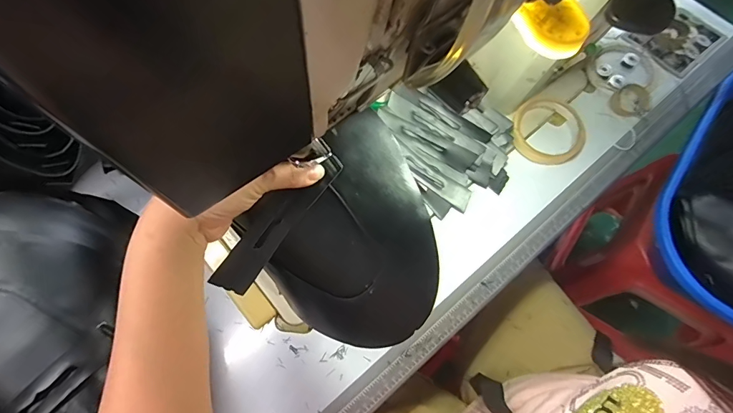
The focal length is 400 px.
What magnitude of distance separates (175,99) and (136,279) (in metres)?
0.16

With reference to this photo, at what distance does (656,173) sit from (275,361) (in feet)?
2.79

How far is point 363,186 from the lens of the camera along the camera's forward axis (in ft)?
1.00

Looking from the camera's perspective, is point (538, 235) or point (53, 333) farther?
point (538, 235)

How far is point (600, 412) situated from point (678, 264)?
0.39 meters

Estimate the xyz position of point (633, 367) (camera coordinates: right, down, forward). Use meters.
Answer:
(0.191, 0.115, 0.289)

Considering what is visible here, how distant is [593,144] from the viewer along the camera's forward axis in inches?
20.47

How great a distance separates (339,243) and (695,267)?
0.55 m

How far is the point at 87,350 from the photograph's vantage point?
32.0cm

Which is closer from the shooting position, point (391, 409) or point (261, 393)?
point (261, 393)

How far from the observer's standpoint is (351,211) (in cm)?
30.4

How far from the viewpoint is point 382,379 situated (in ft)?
1.42

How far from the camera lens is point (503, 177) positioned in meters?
0.49

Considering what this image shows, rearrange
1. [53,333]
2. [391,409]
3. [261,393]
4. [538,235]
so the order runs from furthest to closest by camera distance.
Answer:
[391,409], [538,235], [261,393], [53,333]

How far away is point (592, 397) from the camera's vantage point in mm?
285

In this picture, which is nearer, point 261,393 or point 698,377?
point 698,377

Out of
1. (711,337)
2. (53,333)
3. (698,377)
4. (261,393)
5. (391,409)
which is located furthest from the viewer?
(711,337)

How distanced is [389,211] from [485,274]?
20.9 cm

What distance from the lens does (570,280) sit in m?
0.96

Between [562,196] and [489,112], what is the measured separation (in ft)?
0.45

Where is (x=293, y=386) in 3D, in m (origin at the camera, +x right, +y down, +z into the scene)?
(-0.077, 0.188, 0.422)

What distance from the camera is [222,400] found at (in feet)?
1.37

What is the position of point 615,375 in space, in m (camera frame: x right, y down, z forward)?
(0.183, 0.124, 0.297)
